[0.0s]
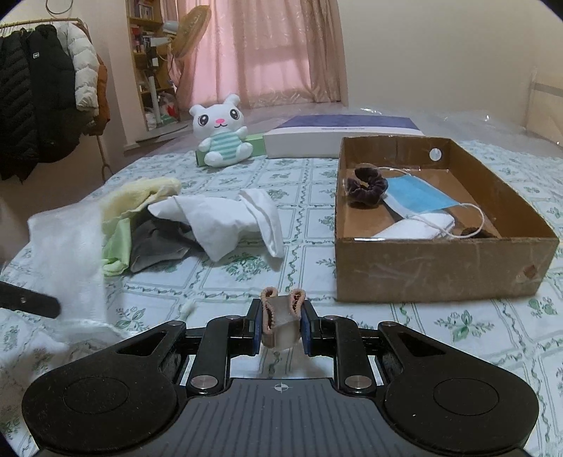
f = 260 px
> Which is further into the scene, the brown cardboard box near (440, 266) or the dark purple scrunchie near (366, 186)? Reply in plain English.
Comparing how far the brown cardboard box near (440, 266) and the dark purple scrunchie near (366, 186) are from the camera, the farther is the dark purple scrunchie.
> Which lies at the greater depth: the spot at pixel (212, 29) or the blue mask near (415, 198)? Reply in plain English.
Looking at the spot at pixel (212, 29) and the blue mask near (415, 198), the one further back is the spot at pixel (212, 29).
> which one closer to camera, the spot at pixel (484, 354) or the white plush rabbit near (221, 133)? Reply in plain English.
Checking the spot at pixel (484, 354) against the white plush rabbit near (221, 133), the one with less depth is the spot at pixel (484, 354).
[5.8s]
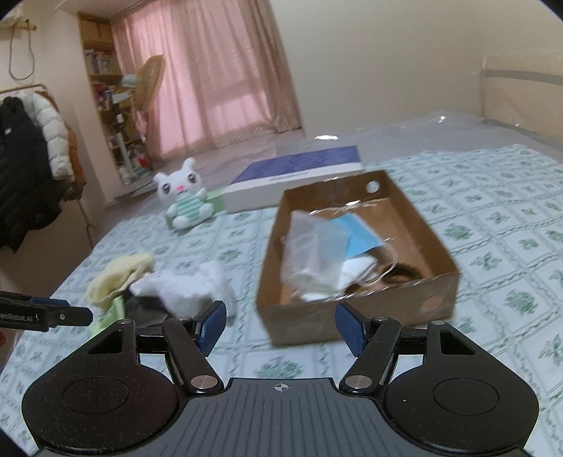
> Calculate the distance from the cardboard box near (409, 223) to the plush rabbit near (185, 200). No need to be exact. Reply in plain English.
The estimated distance from the plush rabbit near (185, 200) to the cardboard box near (409, 223) is 0.52 m.
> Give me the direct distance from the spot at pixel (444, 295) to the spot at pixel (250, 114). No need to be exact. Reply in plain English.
A straight line from the spot at pixel (444, 295) to the spot at pixel (250, 114) would be 2.13 m long.
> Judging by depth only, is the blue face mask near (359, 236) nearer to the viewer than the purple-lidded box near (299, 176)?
yes
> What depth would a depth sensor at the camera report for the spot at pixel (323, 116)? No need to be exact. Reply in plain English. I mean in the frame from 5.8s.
The camera is separated from the spot at pixel (323, 116) by 1.31 m.
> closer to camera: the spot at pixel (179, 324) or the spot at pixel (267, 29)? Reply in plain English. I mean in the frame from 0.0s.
In the depth comparison of the spot at pixel (179, 324) and the spot at pixel (267, 29), the closer one is the spot at pixel (179, 324).
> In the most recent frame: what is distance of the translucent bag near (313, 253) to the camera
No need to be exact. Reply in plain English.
Seen from the camera, the translucent bag near (313, 253) lies at a depth of 0.32 m.
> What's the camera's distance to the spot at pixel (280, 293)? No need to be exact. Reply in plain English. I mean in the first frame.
The distance from the camera to the spot at pixel (280, 293) is 0.24 m.
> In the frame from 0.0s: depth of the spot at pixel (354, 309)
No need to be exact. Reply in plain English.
Looking through the camera, the spot at pixel (354, 309) is about 0.21 m away.
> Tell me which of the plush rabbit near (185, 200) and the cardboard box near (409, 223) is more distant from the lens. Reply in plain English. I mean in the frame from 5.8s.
Given the plush rabbit near (185, 200) and the cardboard box near (409, 223), the farther one from the lens is the plush rabbit.
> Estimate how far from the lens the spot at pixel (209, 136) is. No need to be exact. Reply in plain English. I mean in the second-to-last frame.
Seen from the camera, the spot at pixel (209, 136) lies at a depth of 0.56 m.
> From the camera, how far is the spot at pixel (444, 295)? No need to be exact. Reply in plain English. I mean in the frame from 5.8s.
The scene depth at the spot at pixel (444, 295) is 0.23 m.
